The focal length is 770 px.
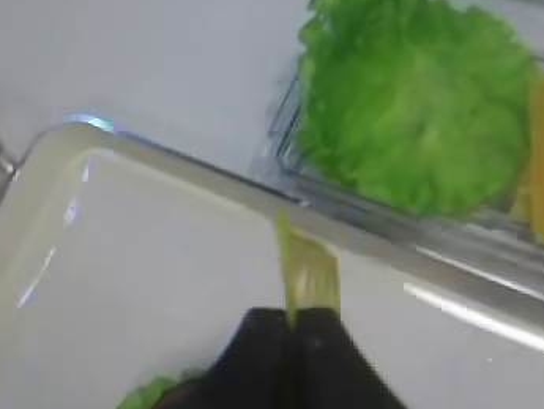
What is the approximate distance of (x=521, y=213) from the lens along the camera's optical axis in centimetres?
35.3

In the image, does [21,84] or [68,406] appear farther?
[21,84]

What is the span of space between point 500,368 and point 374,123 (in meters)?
0.13

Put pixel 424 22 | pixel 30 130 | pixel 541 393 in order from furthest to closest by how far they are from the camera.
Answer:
pixel 30 130 → pixel 424 22 → pixel 541 393

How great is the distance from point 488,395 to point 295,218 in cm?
13.0

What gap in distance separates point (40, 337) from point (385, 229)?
0.21m

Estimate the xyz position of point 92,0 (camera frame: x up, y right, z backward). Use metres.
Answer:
(0.134, -0.118, -0.513)

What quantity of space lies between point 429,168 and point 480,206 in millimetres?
30

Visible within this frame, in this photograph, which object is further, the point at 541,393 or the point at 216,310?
the point at 216,310

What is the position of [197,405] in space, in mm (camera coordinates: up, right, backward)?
(-22, -8, -86)

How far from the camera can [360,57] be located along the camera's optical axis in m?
0.37

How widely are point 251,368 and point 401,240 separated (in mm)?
288

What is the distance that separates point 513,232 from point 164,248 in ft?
0.62

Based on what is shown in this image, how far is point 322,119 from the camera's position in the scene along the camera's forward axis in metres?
0.35

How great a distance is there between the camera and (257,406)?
8.6 cm

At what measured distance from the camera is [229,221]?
1.402 feet

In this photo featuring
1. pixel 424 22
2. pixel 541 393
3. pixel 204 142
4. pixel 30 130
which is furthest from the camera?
pixel 30 130

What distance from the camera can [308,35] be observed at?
13.34 inches

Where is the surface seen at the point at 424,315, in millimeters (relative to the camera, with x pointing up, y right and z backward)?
(-55, 76, -378)

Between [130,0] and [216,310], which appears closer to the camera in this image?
[216,310]

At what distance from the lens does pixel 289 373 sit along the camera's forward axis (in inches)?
4.14

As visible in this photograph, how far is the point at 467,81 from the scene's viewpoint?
37.8 centimetres

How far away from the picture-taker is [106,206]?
455 mm
